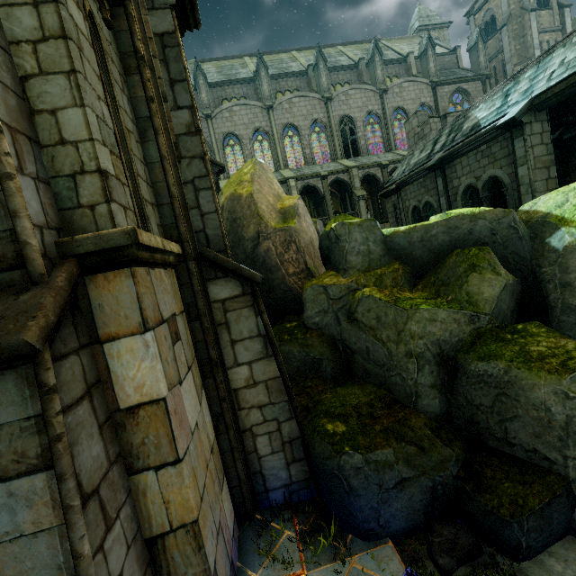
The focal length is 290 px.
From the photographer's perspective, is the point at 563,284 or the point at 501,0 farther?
the point at 501,0

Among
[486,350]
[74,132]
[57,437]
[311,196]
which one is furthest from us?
[311,196]

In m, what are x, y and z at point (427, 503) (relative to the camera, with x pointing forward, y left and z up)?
(3.90, -1.88, -2.92)

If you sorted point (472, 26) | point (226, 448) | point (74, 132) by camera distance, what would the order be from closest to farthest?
1. point (74, 132)
2. point (226, 448)
3. point (472, 26)

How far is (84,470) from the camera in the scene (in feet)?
6.89

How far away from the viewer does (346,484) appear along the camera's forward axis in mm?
3775

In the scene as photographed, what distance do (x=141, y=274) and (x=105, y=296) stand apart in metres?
0.36

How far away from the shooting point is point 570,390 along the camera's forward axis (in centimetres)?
320

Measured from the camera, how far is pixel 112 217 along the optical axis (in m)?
2.56

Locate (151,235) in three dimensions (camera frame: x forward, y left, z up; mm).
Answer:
(2854, 1351, 522)

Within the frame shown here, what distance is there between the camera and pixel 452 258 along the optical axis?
204 inches

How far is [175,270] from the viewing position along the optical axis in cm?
405

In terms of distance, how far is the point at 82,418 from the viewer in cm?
220

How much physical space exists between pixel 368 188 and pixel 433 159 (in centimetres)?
1763

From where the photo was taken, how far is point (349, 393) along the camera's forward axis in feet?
16.2

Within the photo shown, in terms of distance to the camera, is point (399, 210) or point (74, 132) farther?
point (399, 210)

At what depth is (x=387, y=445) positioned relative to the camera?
397cm

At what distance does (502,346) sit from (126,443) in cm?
456

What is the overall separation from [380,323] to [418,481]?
2.25 metres

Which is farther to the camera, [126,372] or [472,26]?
[472,26]

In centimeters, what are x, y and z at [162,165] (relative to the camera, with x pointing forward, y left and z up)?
(396, 173, 169)

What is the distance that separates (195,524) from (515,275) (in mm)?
5794

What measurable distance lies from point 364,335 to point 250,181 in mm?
5685
